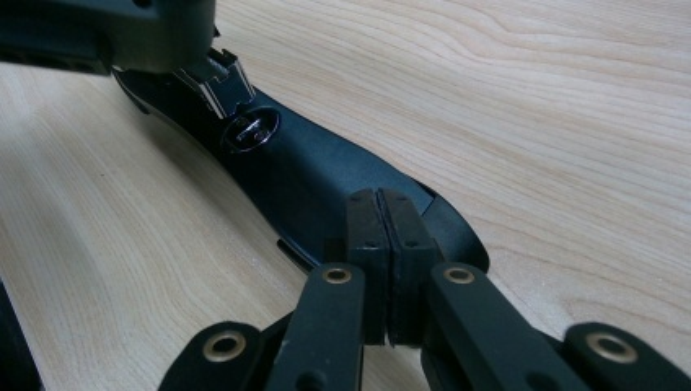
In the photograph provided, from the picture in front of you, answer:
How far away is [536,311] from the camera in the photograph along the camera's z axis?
107 mm

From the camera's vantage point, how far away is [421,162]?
14.7 cm

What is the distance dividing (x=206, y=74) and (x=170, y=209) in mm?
65

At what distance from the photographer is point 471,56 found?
179mm

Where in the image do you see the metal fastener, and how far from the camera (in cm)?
(253, 132), 15.2 cm

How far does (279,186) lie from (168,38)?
0.251 feet

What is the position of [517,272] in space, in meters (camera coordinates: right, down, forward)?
(0.056, 0.025, 0.115)

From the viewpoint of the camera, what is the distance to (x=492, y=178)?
0.136 meters

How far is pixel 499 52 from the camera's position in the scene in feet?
0.578

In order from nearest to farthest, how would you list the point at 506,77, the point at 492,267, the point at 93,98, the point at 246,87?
the point at 492,267 → the point at 246,87 → the point at 506,77 → the point at 93,98

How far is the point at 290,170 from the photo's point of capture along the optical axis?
5.43 inches

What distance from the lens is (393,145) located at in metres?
0.155

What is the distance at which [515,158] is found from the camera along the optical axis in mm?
139

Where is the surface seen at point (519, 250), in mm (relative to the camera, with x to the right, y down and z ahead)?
(59, 19, 119)

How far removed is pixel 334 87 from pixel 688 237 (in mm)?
153

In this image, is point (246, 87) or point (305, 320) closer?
point (305, 320)

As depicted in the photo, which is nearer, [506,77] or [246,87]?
[246,87]
